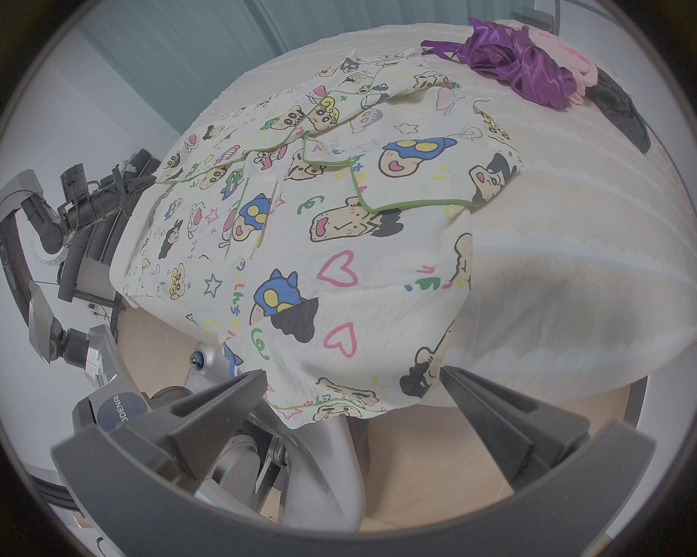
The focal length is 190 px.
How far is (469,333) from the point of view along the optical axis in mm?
97

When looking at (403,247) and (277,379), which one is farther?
(277,379)

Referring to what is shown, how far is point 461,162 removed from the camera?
0.336ft

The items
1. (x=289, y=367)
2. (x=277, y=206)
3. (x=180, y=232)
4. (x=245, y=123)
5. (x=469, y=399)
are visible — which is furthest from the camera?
(x=245, y=123)

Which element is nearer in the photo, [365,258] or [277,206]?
[365,258]

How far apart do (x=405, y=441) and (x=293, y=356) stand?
52.1cm

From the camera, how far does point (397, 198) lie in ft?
0.361

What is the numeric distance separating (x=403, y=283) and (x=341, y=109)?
21.6 cm

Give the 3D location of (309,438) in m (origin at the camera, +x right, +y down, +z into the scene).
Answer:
(-0.067, 0.275, 0.267)

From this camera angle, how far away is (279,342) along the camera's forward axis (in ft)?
0.401

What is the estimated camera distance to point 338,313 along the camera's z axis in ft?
0.356

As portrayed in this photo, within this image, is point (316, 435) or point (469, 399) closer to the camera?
point (469, 399)

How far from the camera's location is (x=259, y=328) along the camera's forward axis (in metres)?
0.128

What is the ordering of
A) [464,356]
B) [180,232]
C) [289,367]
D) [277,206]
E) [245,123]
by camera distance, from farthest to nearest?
[245,123]
[180,232]
[277,206]
[289,367]
[464,356]

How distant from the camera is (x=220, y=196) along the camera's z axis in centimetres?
19.6

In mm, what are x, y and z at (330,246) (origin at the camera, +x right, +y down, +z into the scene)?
(-10, -21, 117)

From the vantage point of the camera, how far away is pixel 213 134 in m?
0.318

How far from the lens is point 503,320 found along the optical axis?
9.2 cm

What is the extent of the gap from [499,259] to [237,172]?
28.0 centimetres

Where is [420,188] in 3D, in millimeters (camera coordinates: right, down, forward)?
(45, -57, 107)

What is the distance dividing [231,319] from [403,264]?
135mm

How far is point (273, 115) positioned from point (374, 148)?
0.241 meters
